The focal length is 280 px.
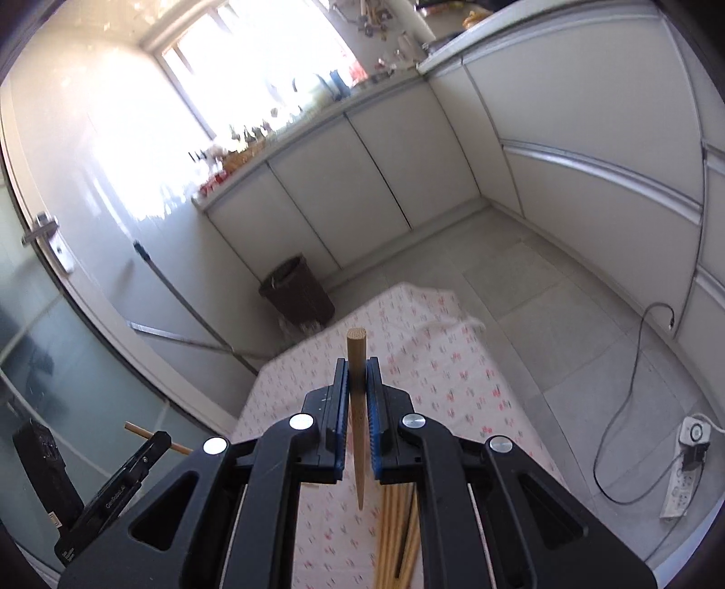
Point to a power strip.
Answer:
[683,475]

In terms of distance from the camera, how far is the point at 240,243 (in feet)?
4.209

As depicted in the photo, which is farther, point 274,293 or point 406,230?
point 406,230

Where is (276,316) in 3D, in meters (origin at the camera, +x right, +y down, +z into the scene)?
(-0.415, 0.084, 1.383)

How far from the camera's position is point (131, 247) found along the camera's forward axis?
2.274 ft

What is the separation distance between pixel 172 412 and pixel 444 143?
4.616ft

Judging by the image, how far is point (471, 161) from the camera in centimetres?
109.5

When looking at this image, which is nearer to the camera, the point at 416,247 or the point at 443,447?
the point at 443,447

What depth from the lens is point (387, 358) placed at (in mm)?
533

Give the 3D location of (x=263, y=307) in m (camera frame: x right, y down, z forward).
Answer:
(-0.464, 0.041, 1.318)

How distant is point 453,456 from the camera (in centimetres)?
6.0

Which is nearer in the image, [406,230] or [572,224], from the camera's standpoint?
[572,224]

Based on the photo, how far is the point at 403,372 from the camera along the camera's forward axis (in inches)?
19.50

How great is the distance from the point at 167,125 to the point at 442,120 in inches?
58.14

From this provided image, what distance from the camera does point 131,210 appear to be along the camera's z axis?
0.734 meters

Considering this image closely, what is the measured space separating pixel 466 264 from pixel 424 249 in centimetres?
29.3

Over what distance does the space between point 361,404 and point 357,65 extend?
1.854 metres

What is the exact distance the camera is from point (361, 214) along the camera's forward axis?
1.261 m
